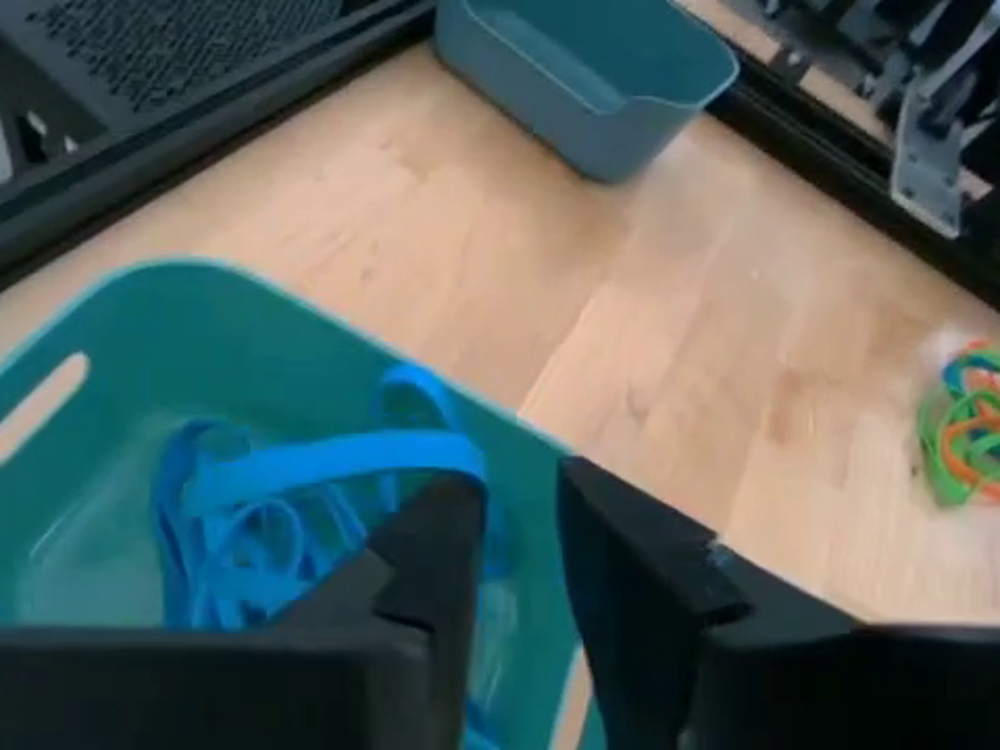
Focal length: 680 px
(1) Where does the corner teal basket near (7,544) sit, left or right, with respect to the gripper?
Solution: left
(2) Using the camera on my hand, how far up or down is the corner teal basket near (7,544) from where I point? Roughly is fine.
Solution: down: 4 centimetres
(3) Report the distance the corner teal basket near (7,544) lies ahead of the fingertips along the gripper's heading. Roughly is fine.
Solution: approx. 4 centimetres
